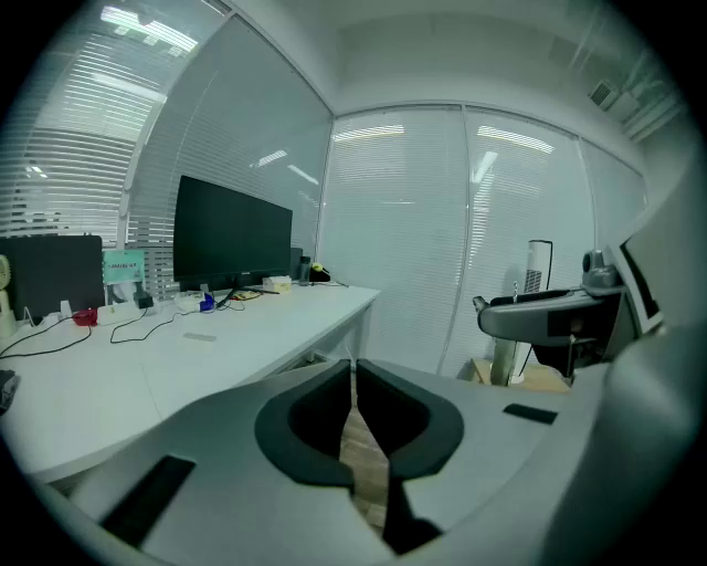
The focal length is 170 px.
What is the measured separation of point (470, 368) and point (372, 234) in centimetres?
126.6

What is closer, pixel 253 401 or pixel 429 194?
pixel 253 401

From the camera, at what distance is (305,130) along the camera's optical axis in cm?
101.1

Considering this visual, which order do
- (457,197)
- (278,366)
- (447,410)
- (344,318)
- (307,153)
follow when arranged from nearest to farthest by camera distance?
(447,410) → (278,366) → (344,318) → (457,197) → (307,153)

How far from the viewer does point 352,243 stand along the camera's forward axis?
51.16 inches

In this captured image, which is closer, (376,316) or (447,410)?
(447,410)

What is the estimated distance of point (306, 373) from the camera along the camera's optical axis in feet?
0.27

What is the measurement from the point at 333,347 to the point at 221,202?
4.462ft

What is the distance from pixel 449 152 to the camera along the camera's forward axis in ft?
3.11

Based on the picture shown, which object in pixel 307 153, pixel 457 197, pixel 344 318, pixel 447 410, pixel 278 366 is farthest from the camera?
pixel 307 153

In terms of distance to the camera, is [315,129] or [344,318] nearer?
[344,318]

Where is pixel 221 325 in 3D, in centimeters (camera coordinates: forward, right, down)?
(39.9, -38.0, 12.6)

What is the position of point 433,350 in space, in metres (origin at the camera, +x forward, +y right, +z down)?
(1.124, 0.599, 0.518)

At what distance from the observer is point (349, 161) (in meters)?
1.25

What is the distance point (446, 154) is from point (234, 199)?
1.38 meters

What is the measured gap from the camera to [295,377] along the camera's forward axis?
77 millimetres

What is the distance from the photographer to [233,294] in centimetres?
65.1

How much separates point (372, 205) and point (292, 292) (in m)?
0.88

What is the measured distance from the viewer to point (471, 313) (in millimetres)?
1009

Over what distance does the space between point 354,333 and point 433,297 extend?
2.286ft

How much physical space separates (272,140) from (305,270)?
86.6 centimetres

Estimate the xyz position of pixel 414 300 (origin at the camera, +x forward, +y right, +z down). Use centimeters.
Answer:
(115.3, 44.1, 13.2)

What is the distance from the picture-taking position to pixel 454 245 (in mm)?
1021
